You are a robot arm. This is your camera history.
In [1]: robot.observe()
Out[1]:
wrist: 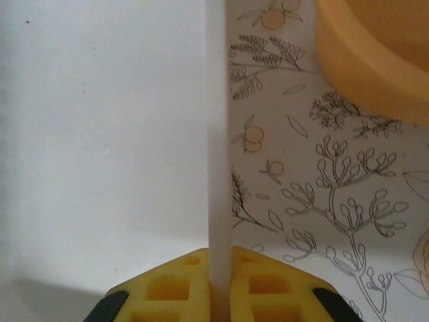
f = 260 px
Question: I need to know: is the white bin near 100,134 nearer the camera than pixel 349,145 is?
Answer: No.

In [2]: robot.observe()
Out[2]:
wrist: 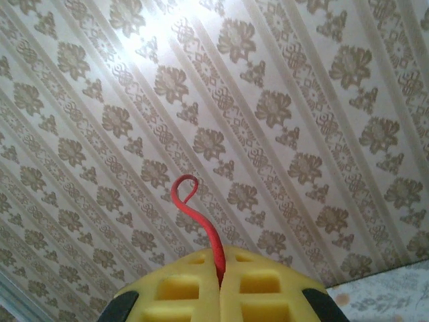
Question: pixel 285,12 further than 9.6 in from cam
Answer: Yes.

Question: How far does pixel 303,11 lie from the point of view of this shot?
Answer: Roughly 16.1 in.

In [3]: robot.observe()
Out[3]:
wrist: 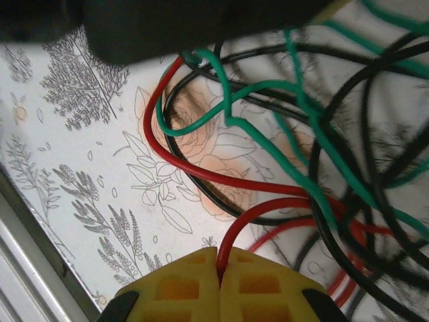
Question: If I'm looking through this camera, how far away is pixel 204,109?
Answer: Roughly 4.9 in.

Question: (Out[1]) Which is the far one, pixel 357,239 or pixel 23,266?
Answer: Pixel 23,266.

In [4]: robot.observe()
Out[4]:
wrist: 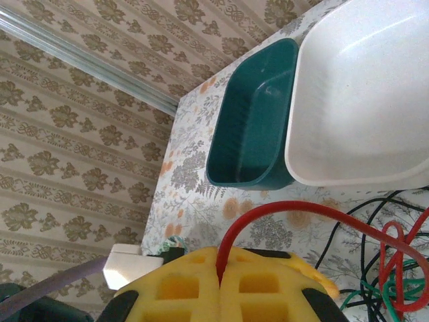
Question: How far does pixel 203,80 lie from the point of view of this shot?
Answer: Roughly 31.0 in.

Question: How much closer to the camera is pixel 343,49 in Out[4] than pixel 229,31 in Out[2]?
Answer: 2.3 in.

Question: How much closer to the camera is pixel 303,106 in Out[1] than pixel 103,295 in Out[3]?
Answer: 1.2 in.

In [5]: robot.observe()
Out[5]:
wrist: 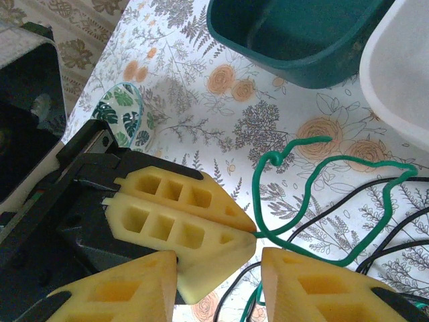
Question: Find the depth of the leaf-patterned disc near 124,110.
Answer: Roughly 15.3 in.

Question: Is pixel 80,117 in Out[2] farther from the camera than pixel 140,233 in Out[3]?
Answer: Yes.

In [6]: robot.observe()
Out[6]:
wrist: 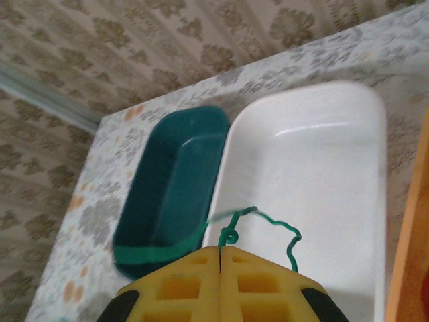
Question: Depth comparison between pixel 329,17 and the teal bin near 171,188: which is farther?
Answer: The teal bin near 171,188.

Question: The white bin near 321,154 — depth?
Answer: Roughly 11.8 in.

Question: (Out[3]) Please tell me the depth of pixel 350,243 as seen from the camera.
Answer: Roughly 4.0 in.

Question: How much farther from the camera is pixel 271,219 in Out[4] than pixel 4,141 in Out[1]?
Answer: 8.7 in.

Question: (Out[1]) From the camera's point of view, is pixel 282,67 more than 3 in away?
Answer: Yes.

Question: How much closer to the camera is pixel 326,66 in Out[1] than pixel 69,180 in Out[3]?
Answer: 1.4 in.

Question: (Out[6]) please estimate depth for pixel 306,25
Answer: Roughly 14.9 in.

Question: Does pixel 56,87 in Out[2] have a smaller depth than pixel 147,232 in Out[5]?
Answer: No.

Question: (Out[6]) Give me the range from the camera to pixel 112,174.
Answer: Roughly 23.1 in.

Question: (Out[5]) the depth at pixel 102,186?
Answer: Roughly 4.4 in.

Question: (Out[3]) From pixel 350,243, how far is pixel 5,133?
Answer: Roughly 7.8 in.

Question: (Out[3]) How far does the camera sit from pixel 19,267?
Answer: Roughly 6.9 in.

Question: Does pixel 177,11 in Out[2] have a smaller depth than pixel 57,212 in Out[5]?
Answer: No.

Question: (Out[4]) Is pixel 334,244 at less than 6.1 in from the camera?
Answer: No.

